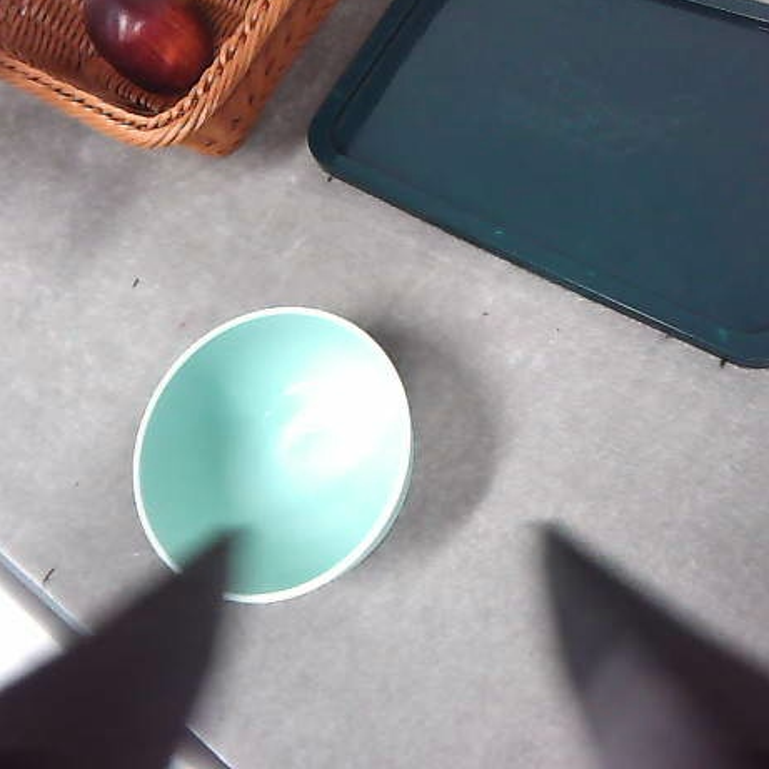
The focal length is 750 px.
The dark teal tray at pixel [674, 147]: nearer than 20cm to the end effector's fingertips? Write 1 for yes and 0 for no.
0

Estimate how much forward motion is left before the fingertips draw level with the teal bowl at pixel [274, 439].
22.2cm

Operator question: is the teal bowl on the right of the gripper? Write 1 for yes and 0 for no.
0

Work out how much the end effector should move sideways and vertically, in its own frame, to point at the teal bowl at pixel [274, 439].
left: 5.4cm and down: 9.2cm

